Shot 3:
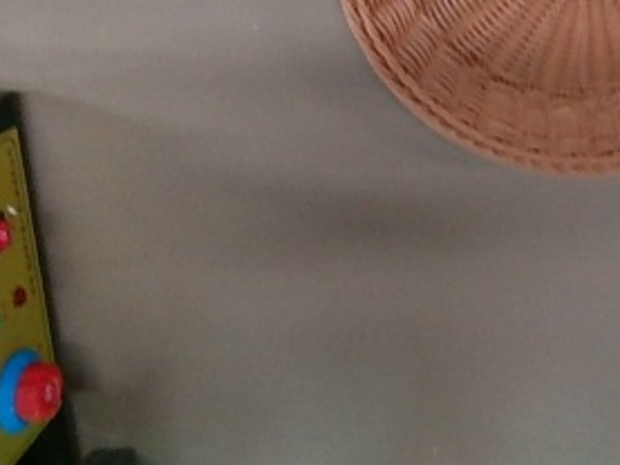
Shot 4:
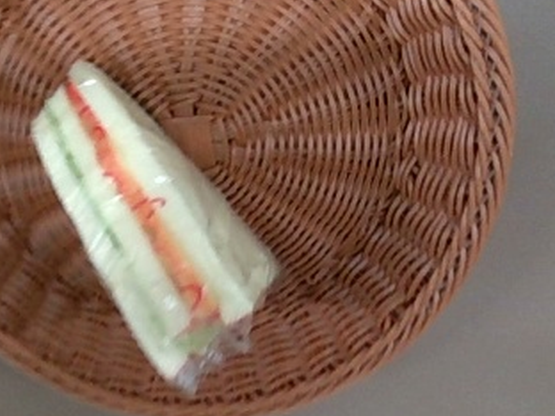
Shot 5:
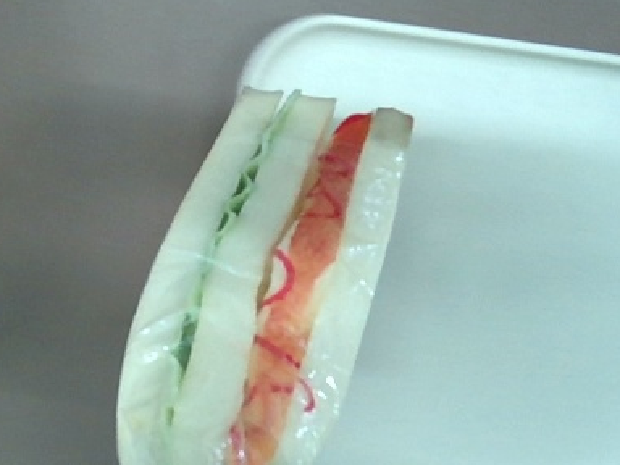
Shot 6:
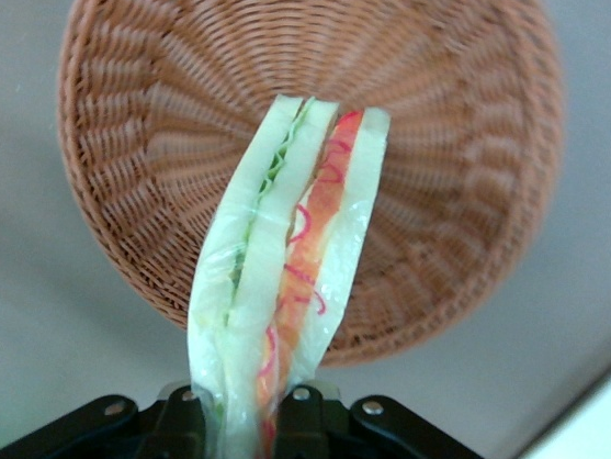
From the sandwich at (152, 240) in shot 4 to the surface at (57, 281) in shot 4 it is 12 cm.
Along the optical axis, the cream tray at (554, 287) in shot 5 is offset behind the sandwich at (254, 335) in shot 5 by 16 cm.
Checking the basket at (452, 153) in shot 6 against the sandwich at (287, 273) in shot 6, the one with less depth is the sandwich.
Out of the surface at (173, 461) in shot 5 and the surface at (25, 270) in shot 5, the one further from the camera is the surface at (25, 270) in shot 5.
